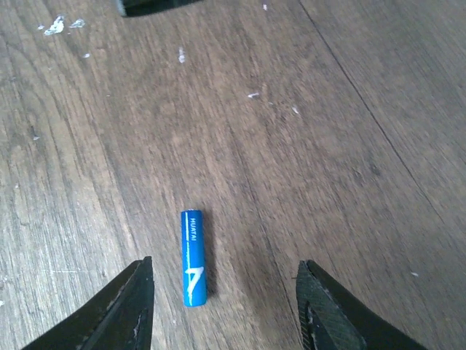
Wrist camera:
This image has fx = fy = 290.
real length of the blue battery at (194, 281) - 0.043 m
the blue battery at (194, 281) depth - 0.127 m
